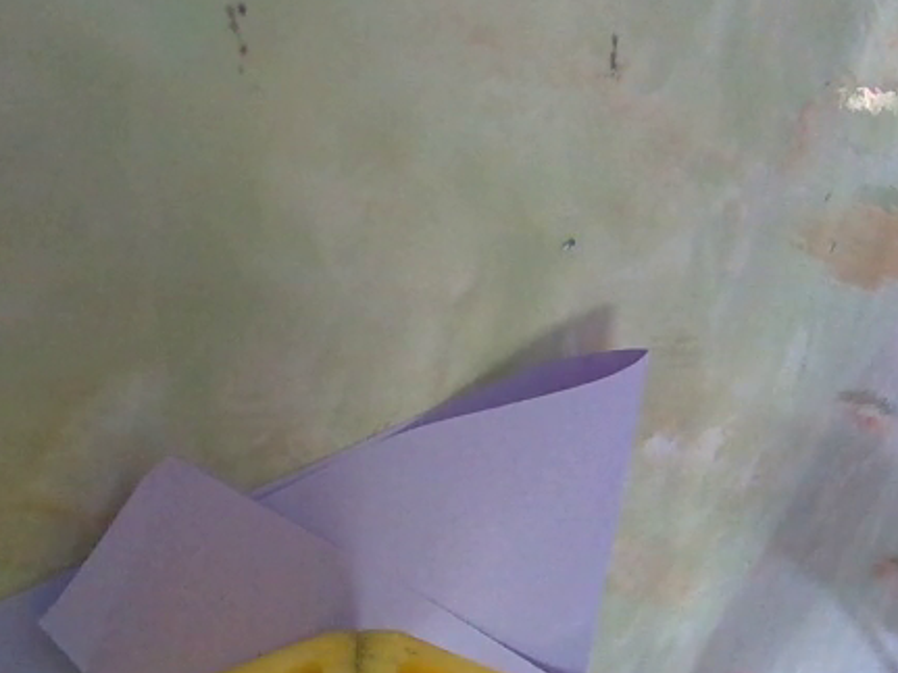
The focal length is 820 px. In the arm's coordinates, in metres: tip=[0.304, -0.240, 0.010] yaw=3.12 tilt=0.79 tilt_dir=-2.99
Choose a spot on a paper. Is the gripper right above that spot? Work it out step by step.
Paper: at (196, 584)
Going straight down, the gripper lands at: (357, 622)
Gap right in the picture ≈ -0.022 m
Gap up in the picture ≈ 0.019 m
Picture right, in the arm's axes = (cos(yaw), sin(yaw)) = (cos(3.12), sin(3.12)) = (-1.000, 0.022)
Picture up, in the arm's axes = (-sin(yaw), cos(yaw)) = (-0.022, -1.000)
Move = gap right · picture right + gap up · picture up = -0.022 · (-1.000, 0.022) + 0.019 · (-0.022, -1.000) = (0.022, -0.019) m
Target = tip + move = (0.304, -0.240) + (0.022, -0.019) = (0.326, -0.259) m
Length of the move = √(0.022² + (-0.019)²) = 0.029 m
Lined up (within 0.02 m)? 0.029 ≥ 0.02, so no
